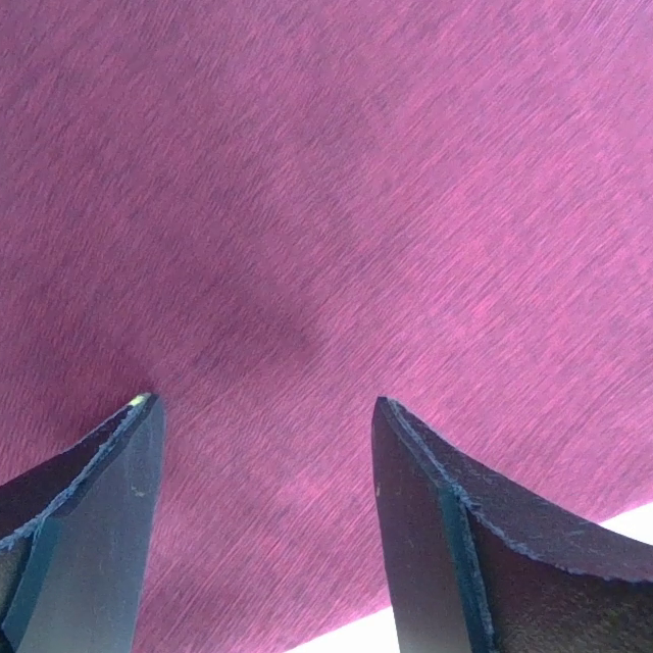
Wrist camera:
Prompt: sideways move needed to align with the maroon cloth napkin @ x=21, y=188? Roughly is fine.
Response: 0.05 m left.

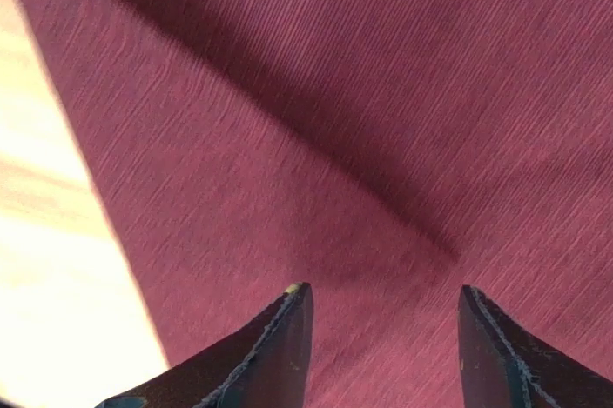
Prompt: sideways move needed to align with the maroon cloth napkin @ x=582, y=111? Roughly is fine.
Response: 0.05 m right.

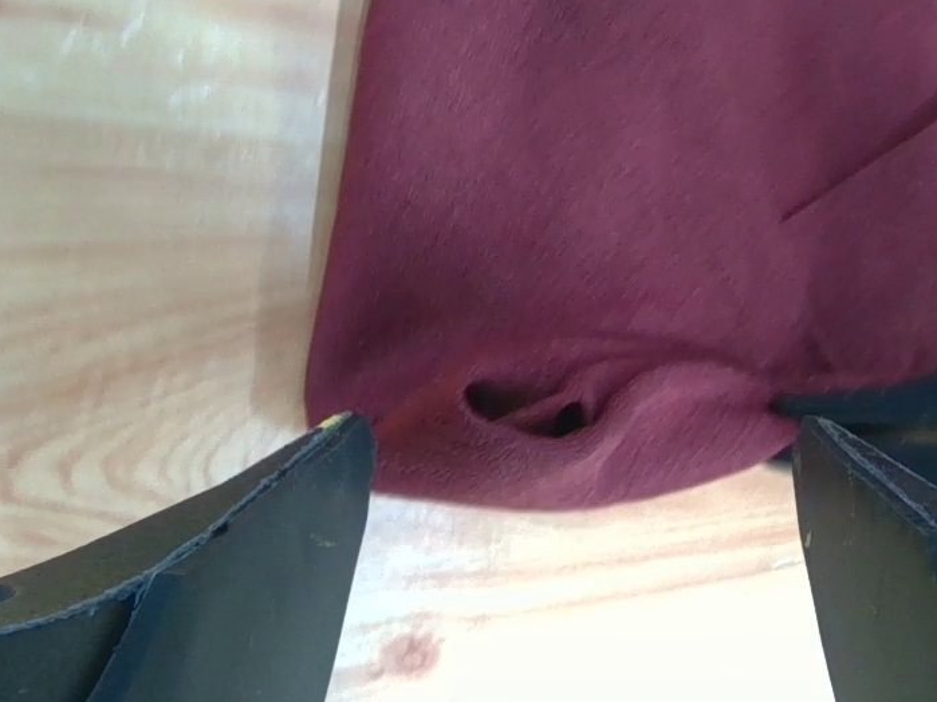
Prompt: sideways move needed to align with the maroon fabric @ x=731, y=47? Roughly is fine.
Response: 0.04 m right.

